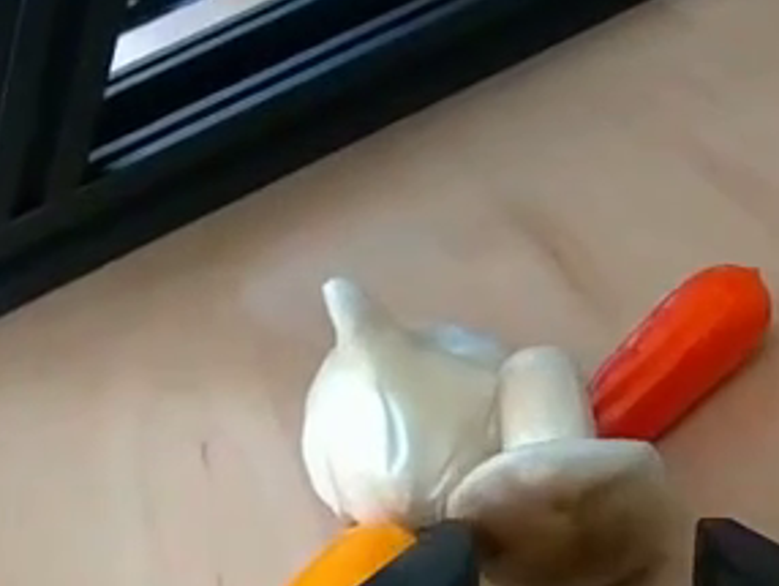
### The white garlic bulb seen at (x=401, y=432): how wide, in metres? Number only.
0.029

